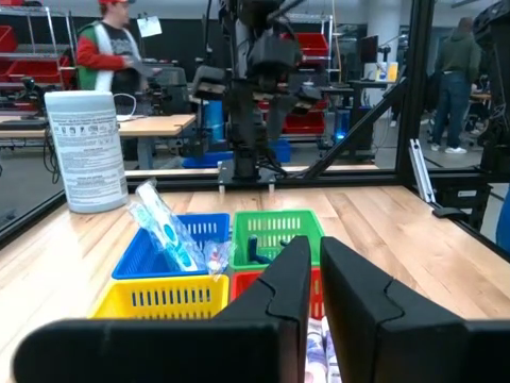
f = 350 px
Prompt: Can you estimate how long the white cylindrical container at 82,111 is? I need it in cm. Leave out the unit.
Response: 21.2

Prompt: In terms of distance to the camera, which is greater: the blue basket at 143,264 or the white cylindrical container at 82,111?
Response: white cylindrical container

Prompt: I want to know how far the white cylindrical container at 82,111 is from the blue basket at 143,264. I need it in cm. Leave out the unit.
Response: 33.9

